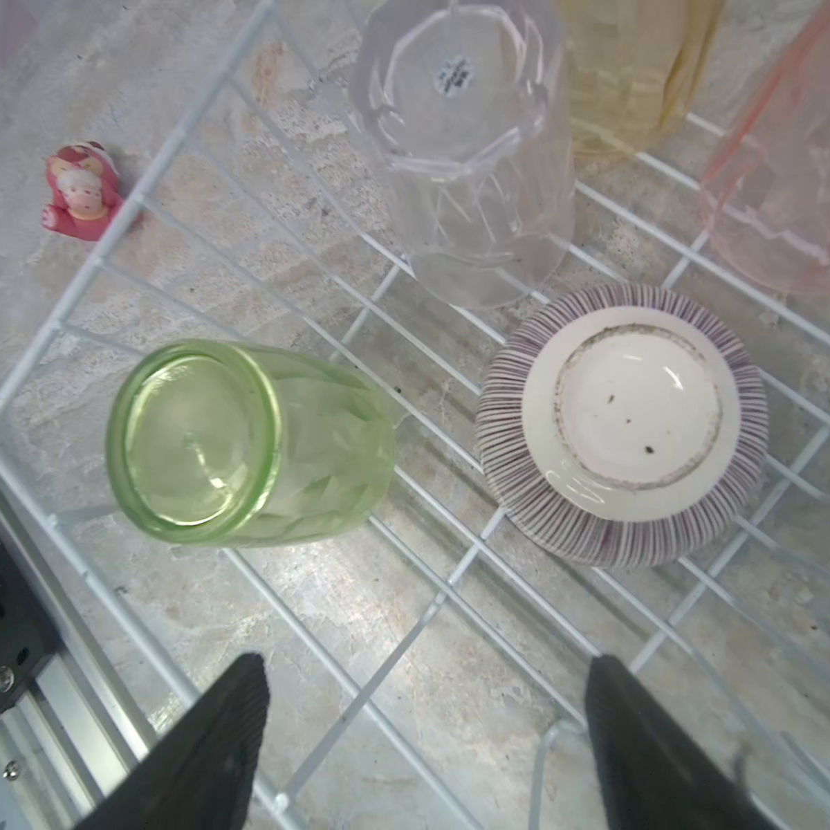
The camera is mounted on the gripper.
Going by the picture, should the green tumbler at <243, 443> be shifted right or left to make it more off-centre?
Answer: left
If a tag for the gripper must sit beside it facing away from the green tumbler at <243, 443>, should it go on the gripper's right or left side?
Answer: right
Where, right or left, would the striped bowl at <624, 431> be in a top-bottom flipped copy of the picture?
Answer: right
